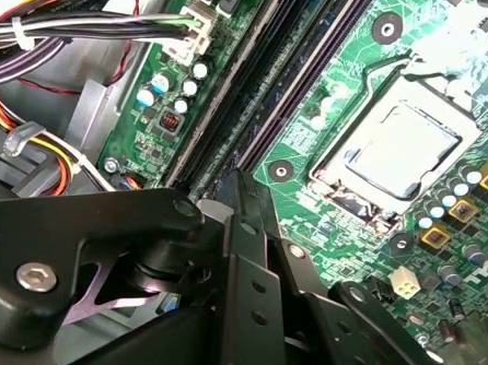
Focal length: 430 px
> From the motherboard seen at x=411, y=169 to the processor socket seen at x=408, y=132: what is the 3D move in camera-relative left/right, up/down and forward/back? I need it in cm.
0.5cm to the left; 1.5cm up; 0.8cm back
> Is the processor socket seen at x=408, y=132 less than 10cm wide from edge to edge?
Yes
